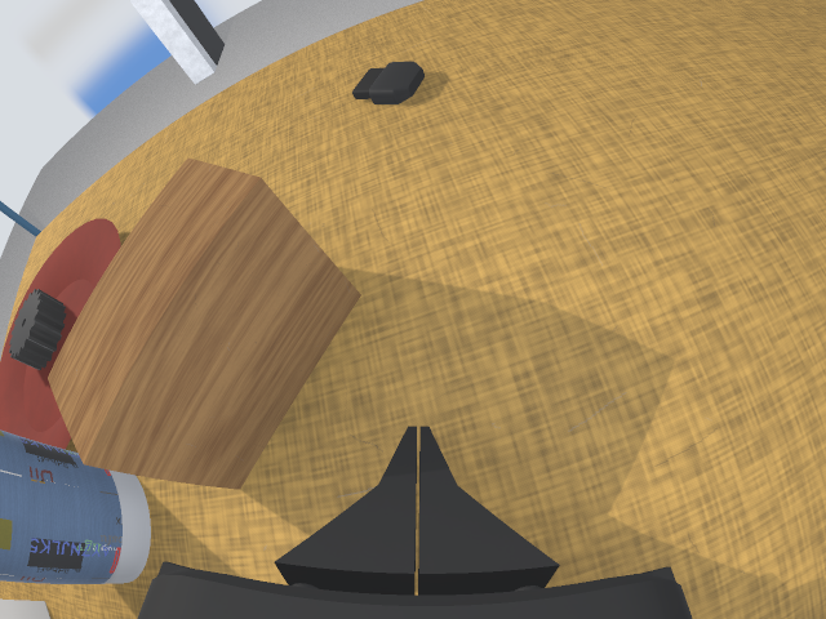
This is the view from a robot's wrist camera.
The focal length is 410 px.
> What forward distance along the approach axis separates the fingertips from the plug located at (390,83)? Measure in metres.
about 0.13m
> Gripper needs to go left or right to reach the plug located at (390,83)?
left
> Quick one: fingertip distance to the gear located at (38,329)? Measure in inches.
about 10in
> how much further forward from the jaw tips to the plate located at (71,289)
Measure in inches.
about 4in
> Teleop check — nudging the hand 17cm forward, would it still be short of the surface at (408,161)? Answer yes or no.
no
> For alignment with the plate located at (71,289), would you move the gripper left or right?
left
